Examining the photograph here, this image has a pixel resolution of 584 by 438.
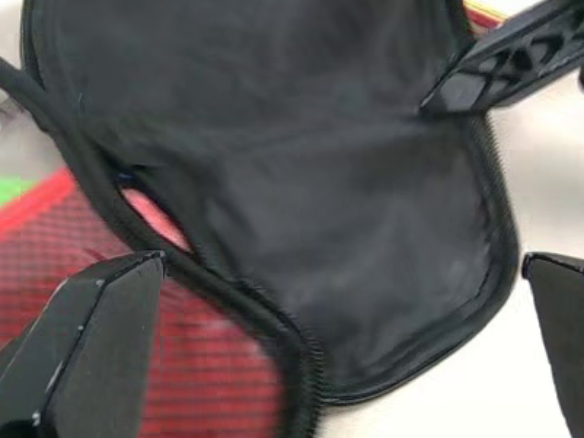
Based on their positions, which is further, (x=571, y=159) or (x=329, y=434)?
(x=571, y=159)

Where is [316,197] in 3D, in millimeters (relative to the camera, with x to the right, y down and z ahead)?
(10, -8, 227)

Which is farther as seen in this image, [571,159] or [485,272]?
[571,159]

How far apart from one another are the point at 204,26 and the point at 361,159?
87 millimetres

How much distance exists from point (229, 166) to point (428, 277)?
0.088 m

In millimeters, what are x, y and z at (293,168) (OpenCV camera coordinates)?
(1, -20, 229)

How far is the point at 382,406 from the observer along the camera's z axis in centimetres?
18.3

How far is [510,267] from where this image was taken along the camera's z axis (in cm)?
23.4

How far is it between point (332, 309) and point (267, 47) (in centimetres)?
11.8

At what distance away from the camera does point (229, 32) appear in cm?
24.5

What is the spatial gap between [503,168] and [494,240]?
5.0 cm

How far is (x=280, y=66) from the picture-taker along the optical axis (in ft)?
0.814

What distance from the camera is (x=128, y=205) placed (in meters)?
0.198

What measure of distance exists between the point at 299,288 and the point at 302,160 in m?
0.056

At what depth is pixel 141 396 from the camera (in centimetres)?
8.8

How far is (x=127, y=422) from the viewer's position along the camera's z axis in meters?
0.080

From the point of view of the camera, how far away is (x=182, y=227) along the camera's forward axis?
0.203m

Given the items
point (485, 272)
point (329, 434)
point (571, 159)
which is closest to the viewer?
point (329, 434)

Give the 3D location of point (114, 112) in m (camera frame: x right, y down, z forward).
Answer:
(-0.070, -0.042, 0.227)

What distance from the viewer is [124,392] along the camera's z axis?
79mm

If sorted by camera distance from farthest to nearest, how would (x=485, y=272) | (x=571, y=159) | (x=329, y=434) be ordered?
(x=571, y=159), (x=485, y=272), (x=329, y=434)

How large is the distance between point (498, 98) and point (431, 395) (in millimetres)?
118
